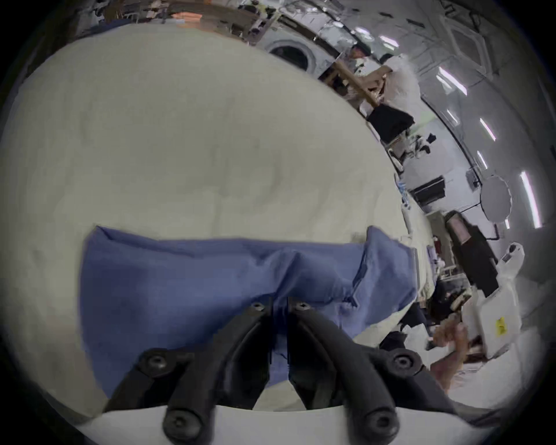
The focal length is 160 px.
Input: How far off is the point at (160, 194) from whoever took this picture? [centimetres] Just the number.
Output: 11.3
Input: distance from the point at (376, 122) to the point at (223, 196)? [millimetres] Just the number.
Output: 1766
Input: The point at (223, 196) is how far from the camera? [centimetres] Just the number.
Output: 14.6
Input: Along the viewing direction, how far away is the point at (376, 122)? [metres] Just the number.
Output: 1.234
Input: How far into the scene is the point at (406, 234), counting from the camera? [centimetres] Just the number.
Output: 47.7
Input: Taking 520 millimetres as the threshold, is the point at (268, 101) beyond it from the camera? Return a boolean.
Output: false
